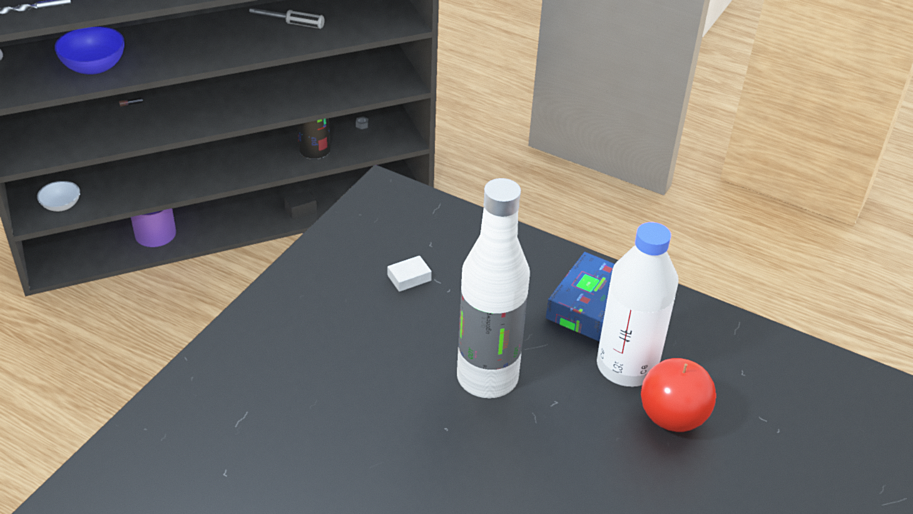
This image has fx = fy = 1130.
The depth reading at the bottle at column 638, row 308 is 102.2 cm.
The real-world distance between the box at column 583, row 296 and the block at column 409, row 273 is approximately 18.2 cm.
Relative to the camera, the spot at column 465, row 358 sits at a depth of 105.5 cm.
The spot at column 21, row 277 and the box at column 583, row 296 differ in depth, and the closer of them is the box at column 583, row 296.
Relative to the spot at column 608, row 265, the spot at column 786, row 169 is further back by 136.1 cm.
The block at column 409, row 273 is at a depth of 117.7 cm.
